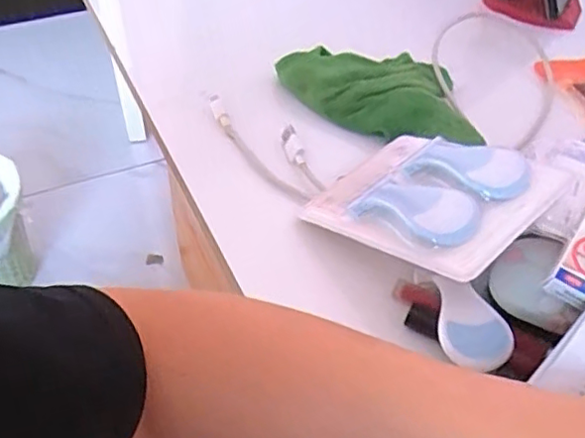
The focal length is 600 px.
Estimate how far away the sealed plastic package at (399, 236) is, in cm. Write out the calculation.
Edge pixels: (301, 217), (567, 179)
Actual span ≈ 16.3 cm
Span in the image = √((567 - 301)² + (217 - 179)²) = 269 px
Depth = focal length × actual span / span in the image = 600 × 16.3 / 269 = 36.4 cm
